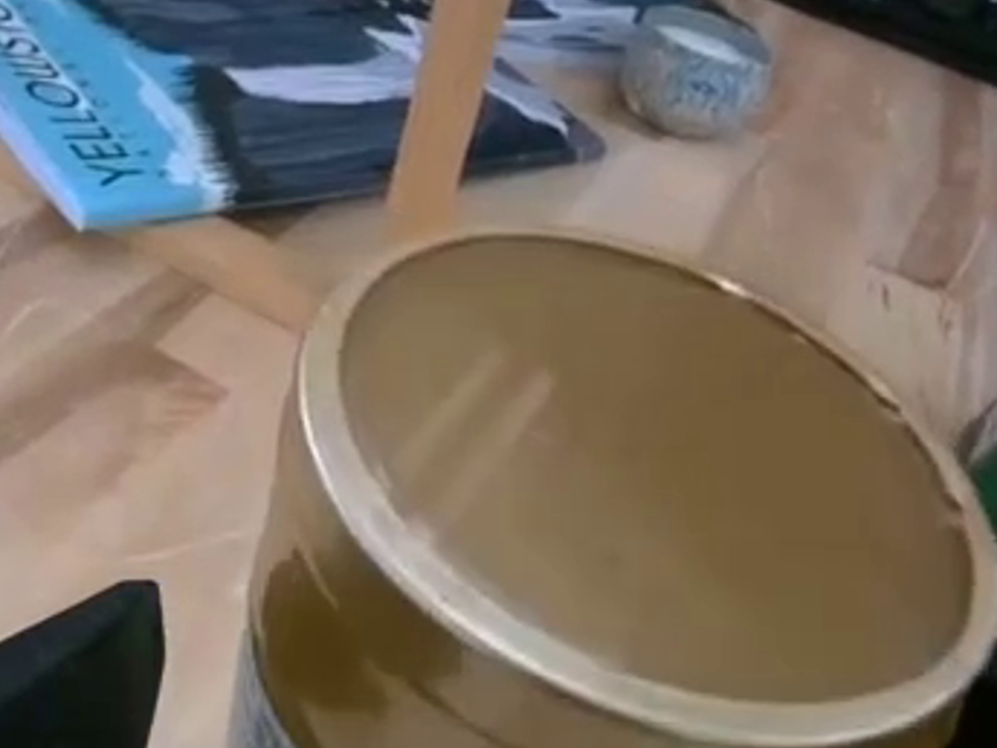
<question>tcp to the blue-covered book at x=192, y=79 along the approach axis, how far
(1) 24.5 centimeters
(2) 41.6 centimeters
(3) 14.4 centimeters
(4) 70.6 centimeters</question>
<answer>(1)</answer>
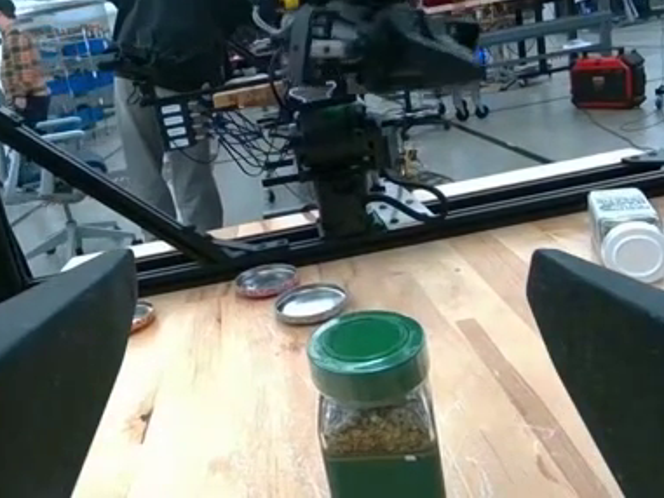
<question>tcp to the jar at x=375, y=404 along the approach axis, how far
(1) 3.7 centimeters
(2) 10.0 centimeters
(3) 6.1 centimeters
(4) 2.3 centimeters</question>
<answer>(3)</answer>
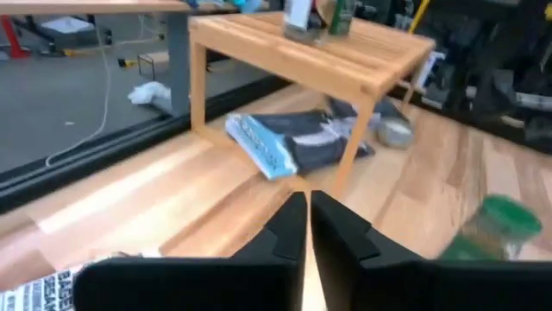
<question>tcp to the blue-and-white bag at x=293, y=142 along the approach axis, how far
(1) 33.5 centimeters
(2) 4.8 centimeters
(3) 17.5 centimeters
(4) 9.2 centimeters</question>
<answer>(1)</answer>
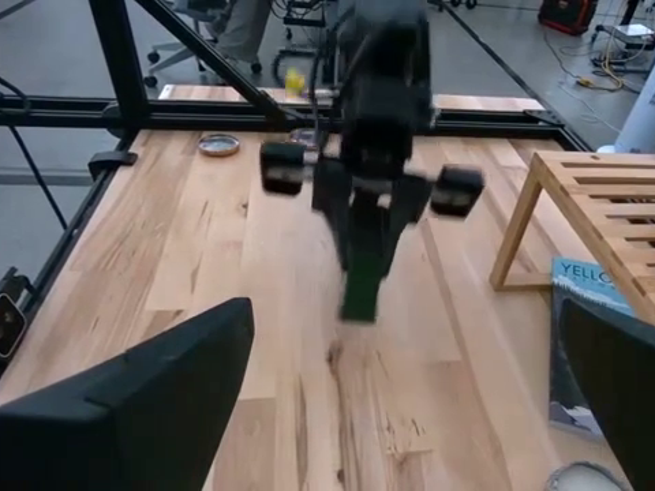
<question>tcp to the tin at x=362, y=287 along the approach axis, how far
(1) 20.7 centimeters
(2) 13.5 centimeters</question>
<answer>(1)</answer>
